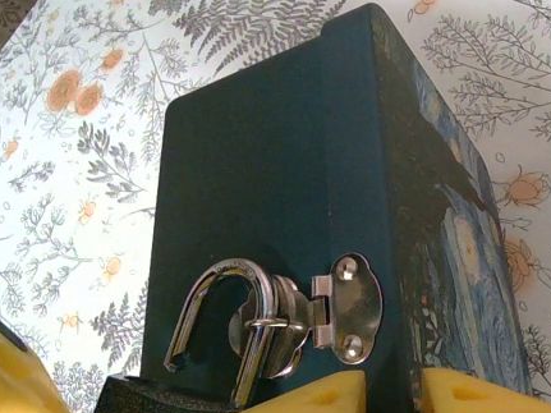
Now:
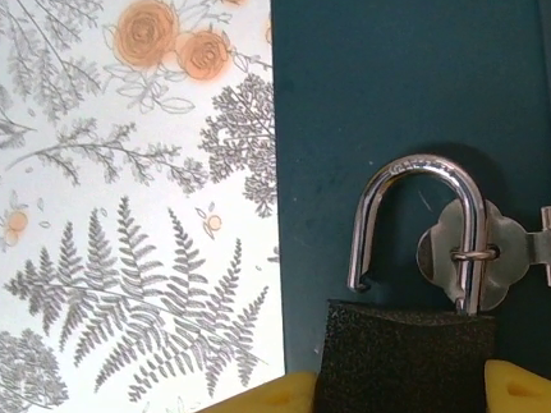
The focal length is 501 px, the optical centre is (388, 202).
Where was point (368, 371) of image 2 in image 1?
moved
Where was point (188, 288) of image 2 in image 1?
hidden
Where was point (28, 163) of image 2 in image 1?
[135, 217]
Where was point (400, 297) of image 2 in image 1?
moved
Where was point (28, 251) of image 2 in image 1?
[115, 292]
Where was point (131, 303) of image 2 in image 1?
hidden
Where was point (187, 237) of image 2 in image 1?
hidden
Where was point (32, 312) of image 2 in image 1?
[103, 349]
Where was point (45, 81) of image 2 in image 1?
hidden
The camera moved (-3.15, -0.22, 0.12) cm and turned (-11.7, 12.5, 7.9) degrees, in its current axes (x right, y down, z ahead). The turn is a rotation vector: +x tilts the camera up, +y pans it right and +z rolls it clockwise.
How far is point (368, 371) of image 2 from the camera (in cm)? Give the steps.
Match in image 1: it moved, so can't triangulate
Depth by eye ~ 8.8 cm
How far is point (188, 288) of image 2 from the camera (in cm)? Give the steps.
Match in image 1: hidden, so can't triangulate
Depth by eye ~ 25.2 cm
